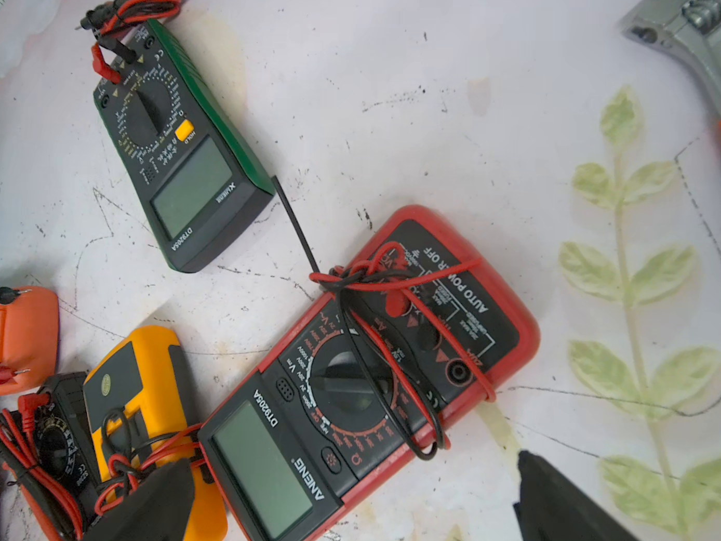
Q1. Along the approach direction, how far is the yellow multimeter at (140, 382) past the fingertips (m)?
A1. Looks like 0.11 metres.

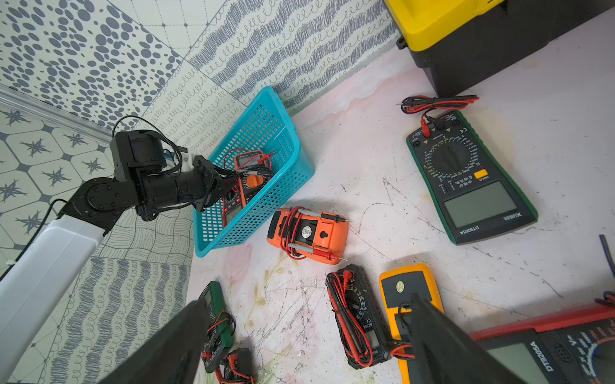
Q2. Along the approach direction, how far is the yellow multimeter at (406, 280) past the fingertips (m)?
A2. Looks like 0.14 metres.

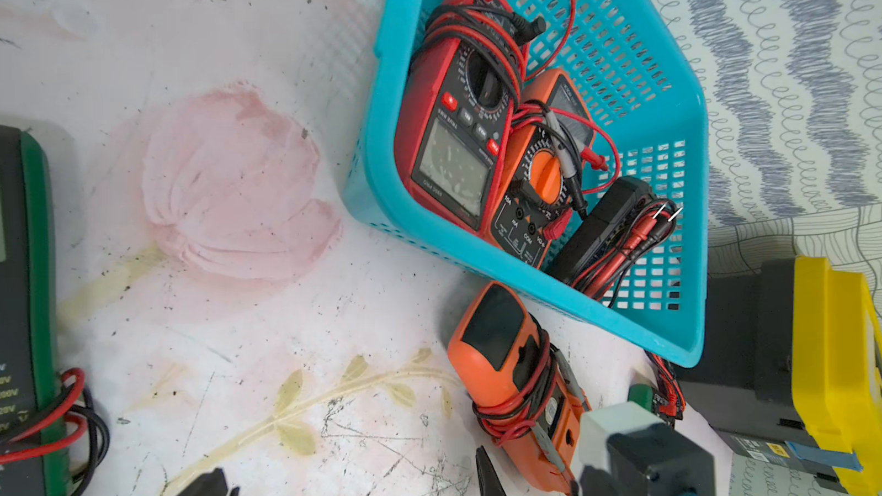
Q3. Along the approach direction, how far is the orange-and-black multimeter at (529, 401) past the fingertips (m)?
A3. Looks like 0.14 metres.

